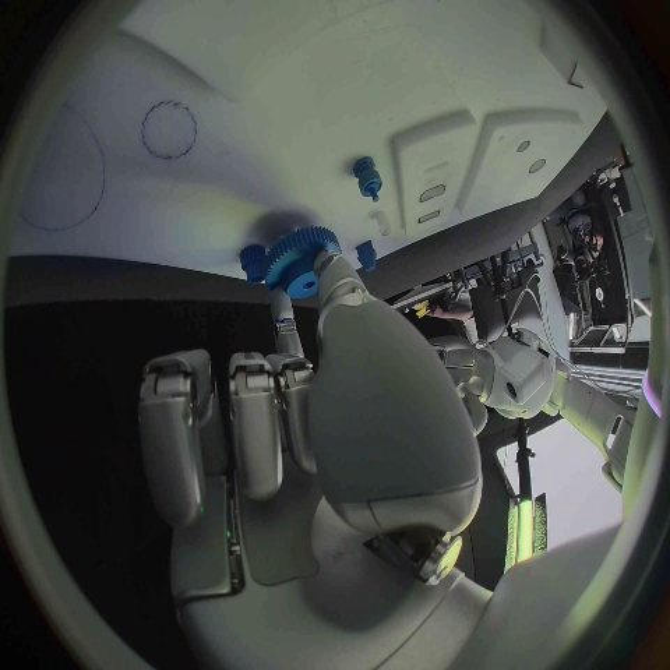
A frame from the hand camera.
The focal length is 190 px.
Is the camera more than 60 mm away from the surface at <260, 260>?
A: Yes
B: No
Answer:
A
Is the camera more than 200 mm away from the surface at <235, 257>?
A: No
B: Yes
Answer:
A
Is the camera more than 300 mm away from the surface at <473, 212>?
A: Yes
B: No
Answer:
B
